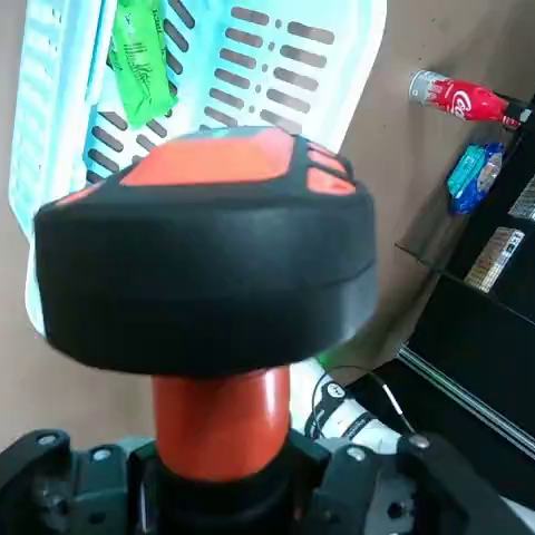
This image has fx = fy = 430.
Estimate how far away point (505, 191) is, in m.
1.114
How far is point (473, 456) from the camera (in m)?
1.294
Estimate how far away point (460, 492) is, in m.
0.091
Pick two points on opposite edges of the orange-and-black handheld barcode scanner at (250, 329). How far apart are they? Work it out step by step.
Actual size: about 5.8 cm
Opposite edges: (47, 338), (361, 325)
Size in pixels = sqrt((361 - 47)^2 + (338 - 325)^2) = 314 px
